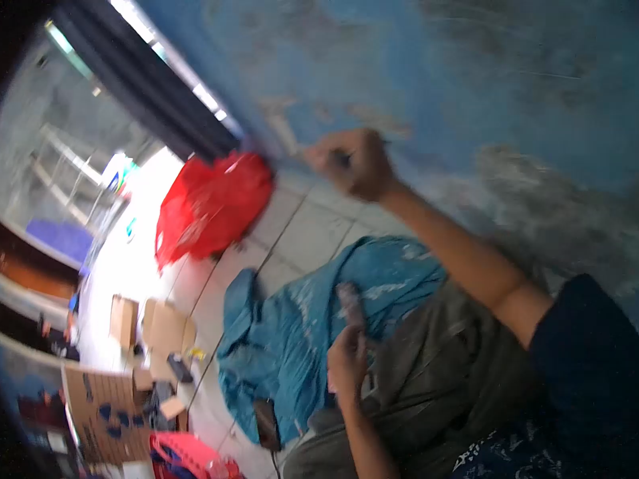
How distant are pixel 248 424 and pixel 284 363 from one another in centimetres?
27.3

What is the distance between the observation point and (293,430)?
0.51 m

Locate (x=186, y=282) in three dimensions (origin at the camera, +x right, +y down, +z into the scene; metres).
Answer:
(-0.550, 0.170, 0.898)

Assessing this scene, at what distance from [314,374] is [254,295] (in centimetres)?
29.2

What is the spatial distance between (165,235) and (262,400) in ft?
2.54

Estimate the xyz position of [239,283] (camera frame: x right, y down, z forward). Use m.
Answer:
(-0.259, 0.138, 0.752)

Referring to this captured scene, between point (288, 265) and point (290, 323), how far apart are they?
178 mm

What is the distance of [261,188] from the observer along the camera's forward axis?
2.703ft

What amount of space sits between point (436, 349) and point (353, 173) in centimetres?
30.3

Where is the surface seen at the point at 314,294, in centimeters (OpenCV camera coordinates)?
(-1.3, 13.8, 60.9)

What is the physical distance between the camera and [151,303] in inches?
37.21

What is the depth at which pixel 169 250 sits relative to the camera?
89.8 centimetres

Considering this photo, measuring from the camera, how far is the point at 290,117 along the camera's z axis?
54.5 cm

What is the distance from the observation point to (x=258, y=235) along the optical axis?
2.683 feet

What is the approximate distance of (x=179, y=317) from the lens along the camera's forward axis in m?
0.85

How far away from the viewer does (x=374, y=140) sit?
23.6cm

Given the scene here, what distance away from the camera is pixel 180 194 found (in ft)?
2.97

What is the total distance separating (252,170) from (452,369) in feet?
2.68
